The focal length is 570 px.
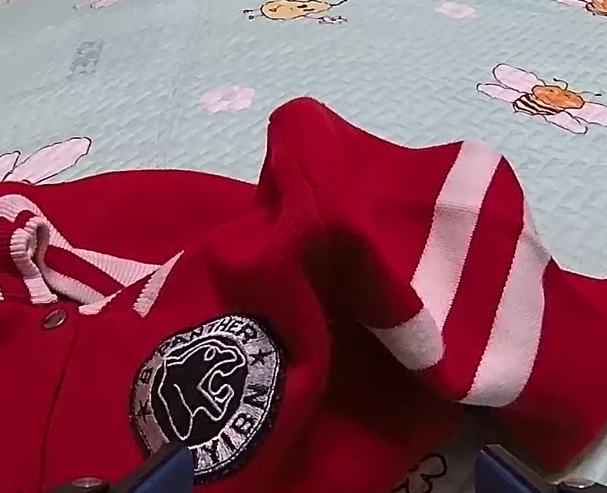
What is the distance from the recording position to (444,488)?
236mm

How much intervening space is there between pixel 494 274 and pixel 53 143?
1.449 ft

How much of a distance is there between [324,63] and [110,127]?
222 millimetres

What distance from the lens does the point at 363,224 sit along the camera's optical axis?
0.575 feet

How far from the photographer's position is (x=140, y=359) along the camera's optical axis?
213 mm

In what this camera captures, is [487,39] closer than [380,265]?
No

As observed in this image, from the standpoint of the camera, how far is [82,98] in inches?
22.44

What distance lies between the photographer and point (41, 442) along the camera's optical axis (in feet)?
0.620

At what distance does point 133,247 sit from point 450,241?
18.3 centimetres

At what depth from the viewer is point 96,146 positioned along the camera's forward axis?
49.1 centimetres

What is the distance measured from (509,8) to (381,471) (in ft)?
2.238

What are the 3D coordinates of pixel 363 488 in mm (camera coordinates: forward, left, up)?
(196, -21, -88)

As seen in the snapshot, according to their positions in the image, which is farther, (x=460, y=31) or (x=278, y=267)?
(x=460, y=31)

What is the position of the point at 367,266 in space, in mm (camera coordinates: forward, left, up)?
(176, -19, -6)

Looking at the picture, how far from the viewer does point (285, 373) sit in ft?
0.573

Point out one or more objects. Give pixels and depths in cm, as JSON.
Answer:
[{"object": "jacket", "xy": [31, 370], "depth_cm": 20.6}]

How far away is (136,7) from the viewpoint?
782 mm

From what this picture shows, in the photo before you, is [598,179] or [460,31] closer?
[598,179]
